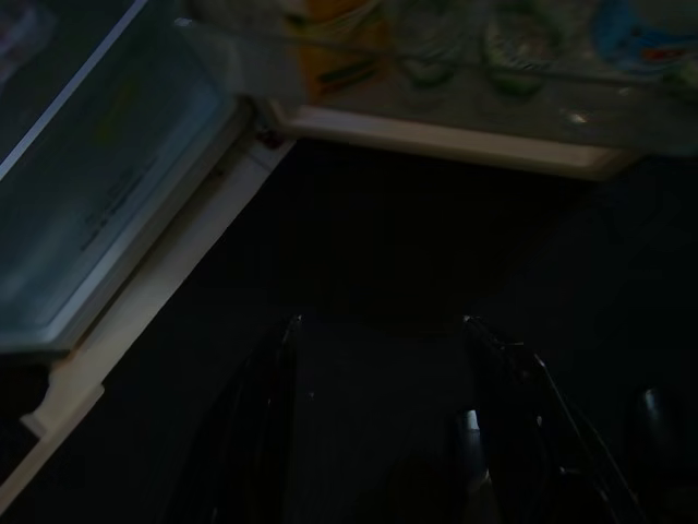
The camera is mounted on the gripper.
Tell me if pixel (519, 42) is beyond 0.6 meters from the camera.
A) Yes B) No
B
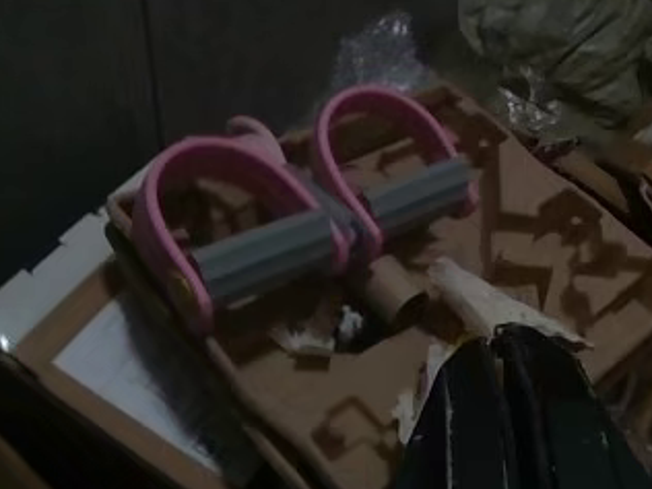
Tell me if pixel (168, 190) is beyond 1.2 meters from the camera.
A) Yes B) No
B
